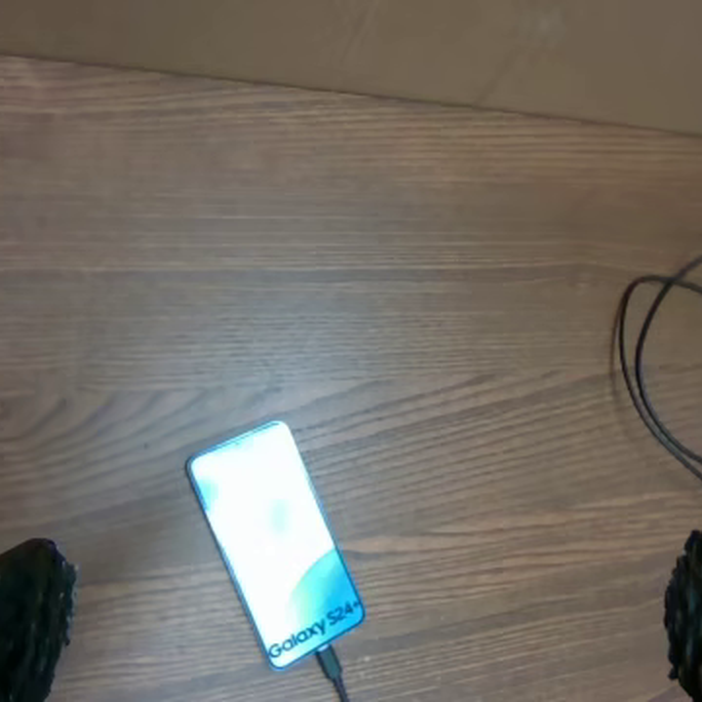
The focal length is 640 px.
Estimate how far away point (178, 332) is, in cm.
46.2
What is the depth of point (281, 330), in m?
0.490
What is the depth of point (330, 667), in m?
0.446
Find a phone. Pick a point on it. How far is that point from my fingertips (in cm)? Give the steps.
Where the fingertips would meet: at (374, 576), depth ≈ 9.5 cm
Phone: at (250, 476), depth ≈ 45.0 cm
Forward = object depth - fingertip depth = 45.0 - 9.5 = 35.5 cm
Right of the fingertips ≈ -9.1 cm
Down from the fingertips ≈ 5.5 cm
Total distance = √(forward² + right² + down²) = √(35.5² + (-9.1)² + 5.5²) = 37.1 cm
